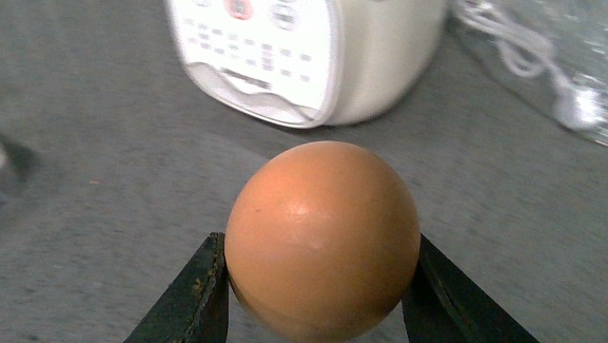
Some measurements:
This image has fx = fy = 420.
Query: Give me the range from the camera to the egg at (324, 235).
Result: 7.5 cm.
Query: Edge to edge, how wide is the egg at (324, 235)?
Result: 4.1 cm.
